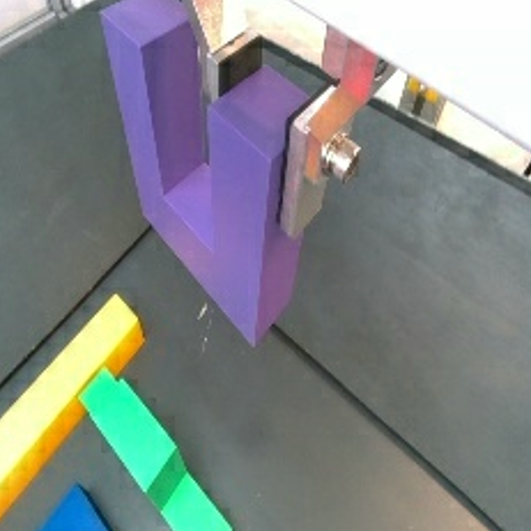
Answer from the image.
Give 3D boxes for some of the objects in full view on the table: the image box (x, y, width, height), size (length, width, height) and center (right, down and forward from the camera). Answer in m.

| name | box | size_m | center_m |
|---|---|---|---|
| green block | [80, 370, 106, 138] | [0.113, 0.030, 0.101] | [-0.116, 0.105, 0.304] |

